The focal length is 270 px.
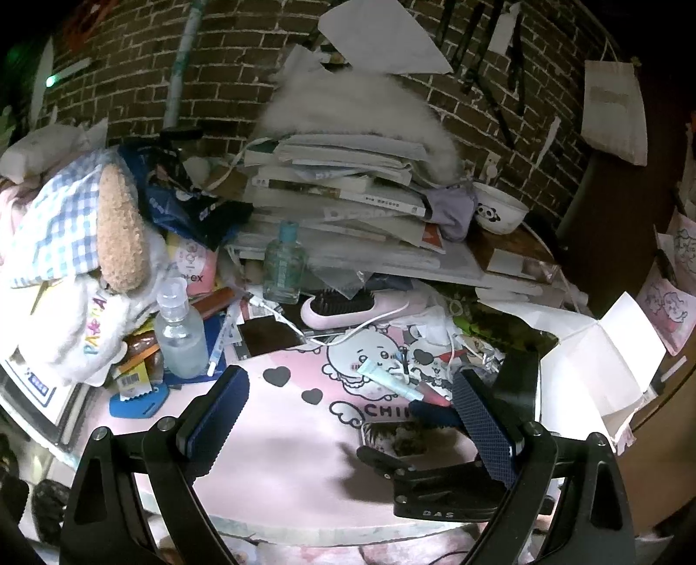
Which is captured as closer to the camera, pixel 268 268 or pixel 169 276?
pixel 169 276

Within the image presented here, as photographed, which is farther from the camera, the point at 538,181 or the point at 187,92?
the point at 538,181

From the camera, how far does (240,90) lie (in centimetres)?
44.6

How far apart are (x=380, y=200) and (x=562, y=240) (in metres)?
0.709

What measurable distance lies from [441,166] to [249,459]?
0.511 meters

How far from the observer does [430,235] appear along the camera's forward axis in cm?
38.1

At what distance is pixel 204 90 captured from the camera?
1.407 feet

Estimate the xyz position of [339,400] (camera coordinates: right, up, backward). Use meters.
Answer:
(-0.008, -0.108, -0.263)

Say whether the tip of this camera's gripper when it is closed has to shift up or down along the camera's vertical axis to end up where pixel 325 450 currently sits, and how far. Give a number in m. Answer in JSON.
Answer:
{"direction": "down", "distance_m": 0.108}

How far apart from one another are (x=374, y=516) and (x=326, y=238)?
0.323 meters

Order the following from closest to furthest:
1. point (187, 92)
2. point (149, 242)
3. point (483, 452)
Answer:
point (483, 452)
point (149, 242)
point (187, 92)

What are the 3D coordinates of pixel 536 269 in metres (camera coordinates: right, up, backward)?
(0.324, 0.045, -0.374)

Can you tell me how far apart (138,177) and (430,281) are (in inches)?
18.45

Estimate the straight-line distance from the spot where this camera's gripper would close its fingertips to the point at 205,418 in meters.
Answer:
0.074

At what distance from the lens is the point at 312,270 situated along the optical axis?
338mm

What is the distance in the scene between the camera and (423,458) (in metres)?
0.230

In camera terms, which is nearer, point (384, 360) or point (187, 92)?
point (384, 360)

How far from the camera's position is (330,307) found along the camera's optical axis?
0.314m

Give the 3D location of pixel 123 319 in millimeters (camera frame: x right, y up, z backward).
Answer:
(-189, -20, -168)

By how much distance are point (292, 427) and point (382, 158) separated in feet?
1.107

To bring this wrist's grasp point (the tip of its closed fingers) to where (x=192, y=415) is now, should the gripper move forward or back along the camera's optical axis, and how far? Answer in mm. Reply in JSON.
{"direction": "back", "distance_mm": 57}

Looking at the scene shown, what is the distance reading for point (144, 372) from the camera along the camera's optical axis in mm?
202

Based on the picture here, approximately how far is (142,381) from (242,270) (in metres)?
0.200

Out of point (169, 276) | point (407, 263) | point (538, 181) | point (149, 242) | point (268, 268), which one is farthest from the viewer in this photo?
point (538, 181)

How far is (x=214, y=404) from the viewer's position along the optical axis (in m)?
0.082

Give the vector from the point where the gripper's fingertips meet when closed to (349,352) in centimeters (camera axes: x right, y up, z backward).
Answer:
(0.3, -3.3, -18.5)

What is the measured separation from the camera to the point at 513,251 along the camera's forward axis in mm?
364
